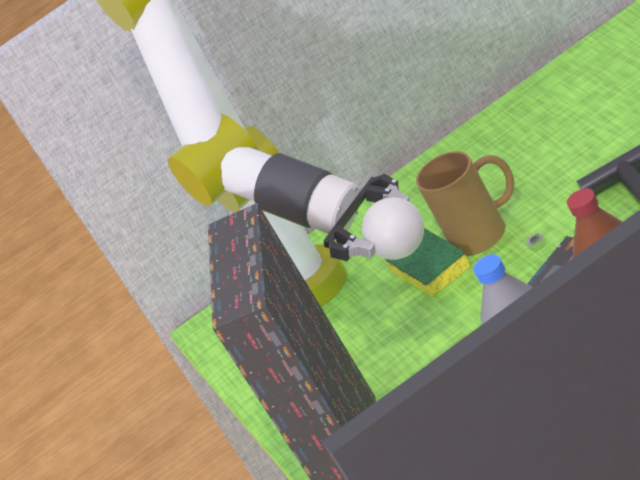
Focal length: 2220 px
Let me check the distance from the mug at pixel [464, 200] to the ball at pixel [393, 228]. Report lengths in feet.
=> 0.9
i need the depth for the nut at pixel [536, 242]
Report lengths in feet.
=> 8.5
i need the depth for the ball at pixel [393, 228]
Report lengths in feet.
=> 7.7
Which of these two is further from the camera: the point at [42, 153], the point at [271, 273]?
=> point at [42, 153]
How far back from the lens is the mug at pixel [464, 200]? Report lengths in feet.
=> 8.5
